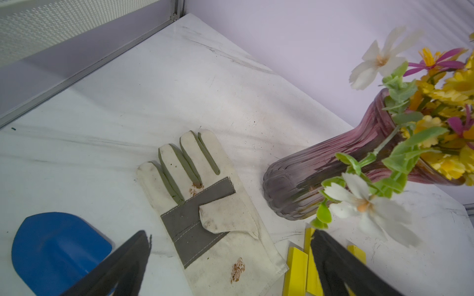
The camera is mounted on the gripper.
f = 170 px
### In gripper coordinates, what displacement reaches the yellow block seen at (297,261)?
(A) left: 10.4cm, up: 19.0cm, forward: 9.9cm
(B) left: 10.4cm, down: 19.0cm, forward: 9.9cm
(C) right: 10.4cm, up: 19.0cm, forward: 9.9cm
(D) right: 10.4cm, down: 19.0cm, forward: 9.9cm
D

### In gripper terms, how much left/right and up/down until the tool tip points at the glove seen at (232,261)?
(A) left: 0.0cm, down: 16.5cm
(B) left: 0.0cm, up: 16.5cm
A

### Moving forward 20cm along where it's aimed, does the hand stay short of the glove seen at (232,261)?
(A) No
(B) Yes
A

